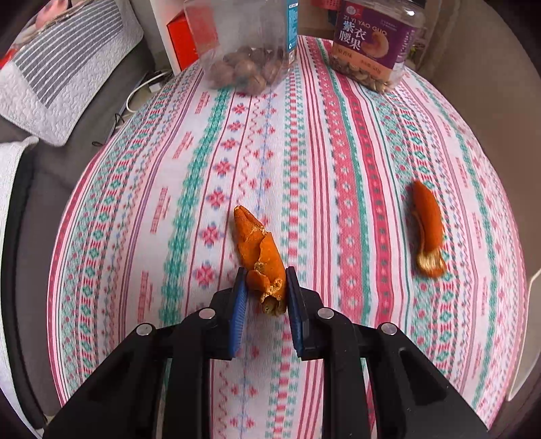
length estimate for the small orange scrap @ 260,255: 2.7 in.
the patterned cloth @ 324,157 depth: 6.5 in.
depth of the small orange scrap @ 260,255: 5.0 in.
